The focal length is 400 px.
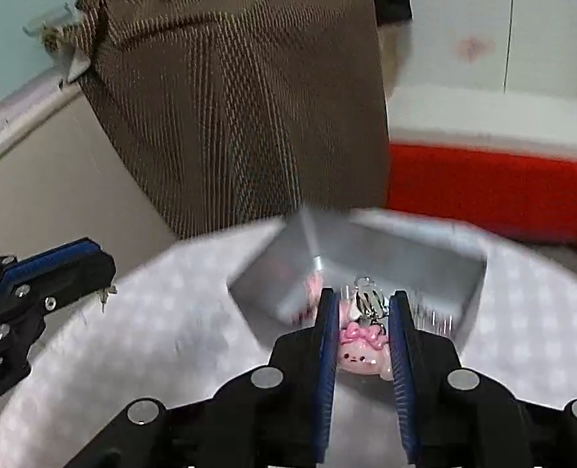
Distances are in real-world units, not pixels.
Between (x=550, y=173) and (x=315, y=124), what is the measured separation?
641 millimetres

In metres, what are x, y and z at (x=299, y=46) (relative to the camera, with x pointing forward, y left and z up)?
(0.665, -0.012, 0.330)

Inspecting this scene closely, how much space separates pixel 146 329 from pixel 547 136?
1.038m

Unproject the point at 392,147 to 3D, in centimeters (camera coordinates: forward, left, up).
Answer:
(107.4, -28.4, 23.9)

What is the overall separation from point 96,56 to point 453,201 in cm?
100.7

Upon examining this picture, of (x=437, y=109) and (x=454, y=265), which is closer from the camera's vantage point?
(x=454, y=265)

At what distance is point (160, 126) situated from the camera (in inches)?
31.50

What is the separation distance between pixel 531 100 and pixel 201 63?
3.274 ft

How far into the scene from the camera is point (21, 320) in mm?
125

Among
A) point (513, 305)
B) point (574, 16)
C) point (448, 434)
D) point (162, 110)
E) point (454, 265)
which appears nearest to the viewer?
point (448, 434)

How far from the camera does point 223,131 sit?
0.715 m

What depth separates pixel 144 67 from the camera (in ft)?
2.295

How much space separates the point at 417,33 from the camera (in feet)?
3.676

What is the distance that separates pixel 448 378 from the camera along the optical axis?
7.6 cm

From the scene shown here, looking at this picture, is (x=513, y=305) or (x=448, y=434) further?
(x=513, y=305)

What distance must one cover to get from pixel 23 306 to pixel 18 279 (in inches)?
0.83

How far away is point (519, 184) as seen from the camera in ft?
3.142

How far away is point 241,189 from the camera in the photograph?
0.728 meters

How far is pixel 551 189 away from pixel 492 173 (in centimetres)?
17.8

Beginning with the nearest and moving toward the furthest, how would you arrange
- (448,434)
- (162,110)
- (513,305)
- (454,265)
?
(448,434) < (454,265) < (513,305) < (162,110)

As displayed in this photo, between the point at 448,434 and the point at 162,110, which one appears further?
the point at 162,110

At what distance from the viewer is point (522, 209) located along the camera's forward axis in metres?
1.006

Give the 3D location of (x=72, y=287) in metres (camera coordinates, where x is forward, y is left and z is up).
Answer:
(0.155, 0.093, -0.024)
